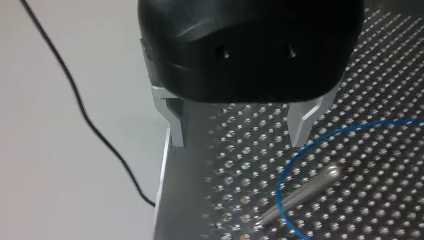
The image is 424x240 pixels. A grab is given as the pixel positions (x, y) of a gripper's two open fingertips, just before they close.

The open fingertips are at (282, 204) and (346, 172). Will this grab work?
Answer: Yes

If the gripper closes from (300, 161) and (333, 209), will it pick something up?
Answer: Yes

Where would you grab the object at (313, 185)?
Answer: [[300, 156], [331, 217]]

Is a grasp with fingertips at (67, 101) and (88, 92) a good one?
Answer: Yes

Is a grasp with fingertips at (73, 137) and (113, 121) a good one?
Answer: No

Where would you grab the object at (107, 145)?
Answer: [[63, 89], [83, 82]]

